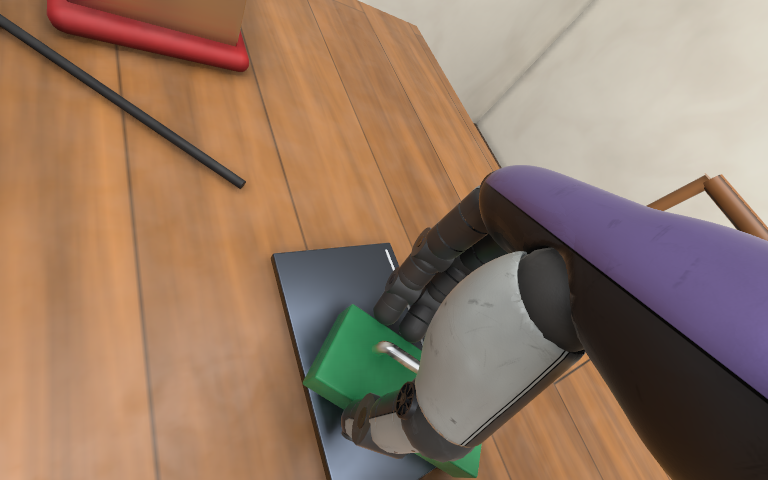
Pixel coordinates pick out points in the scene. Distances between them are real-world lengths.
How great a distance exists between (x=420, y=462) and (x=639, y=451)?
0.372 m

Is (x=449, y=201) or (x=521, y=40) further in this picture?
(x=521, y=40)

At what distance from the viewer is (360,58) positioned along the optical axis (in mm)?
594

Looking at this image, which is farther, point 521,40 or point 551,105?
point 551,105

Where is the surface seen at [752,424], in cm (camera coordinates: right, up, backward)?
(7.0, -3.5, -6.3)

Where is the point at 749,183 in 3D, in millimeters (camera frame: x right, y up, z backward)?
(1579, 244, -1447)

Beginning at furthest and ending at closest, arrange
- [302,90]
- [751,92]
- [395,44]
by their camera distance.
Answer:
[751,92] → [395,44] → [302,90]

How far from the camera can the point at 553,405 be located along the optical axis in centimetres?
41.4

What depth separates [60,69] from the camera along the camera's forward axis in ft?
0.993

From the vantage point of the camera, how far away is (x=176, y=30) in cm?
36.4

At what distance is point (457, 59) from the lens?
6.232ft

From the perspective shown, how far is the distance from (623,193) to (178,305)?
2.152 m

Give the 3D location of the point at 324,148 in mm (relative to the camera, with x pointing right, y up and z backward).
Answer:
(-76, 118, -430)

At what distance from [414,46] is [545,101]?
171.9 cm

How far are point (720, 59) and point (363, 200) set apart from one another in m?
2.008

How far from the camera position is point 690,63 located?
5.145 ft

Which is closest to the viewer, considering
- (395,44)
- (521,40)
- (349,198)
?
(349,198)

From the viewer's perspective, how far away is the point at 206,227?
300 millimetres

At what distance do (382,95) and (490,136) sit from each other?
208.6cm

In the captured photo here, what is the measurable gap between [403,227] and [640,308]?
353 mm

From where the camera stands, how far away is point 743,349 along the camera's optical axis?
0.216 feet

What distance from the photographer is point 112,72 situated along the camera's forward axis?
12.91 inches
